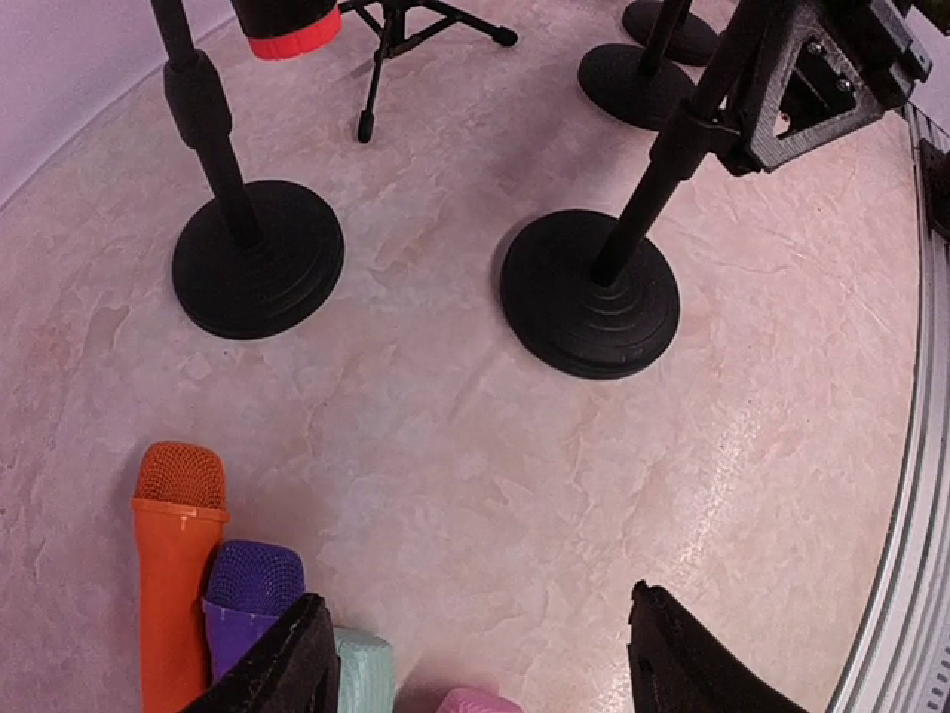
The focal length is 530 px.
Tell me whether the microphone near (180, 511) needs to go down or up in the image to reach the black round-foot stand near (591, 330).
Up
The black round-foot stand near (591, 330) doesn't move. Which way, right or left, does the microphone need to travel in the image to reach it?
Right
Depth from the camera, the microphone as reference: is the black round-foot stand near (591, 330) farther or closer?
Farther
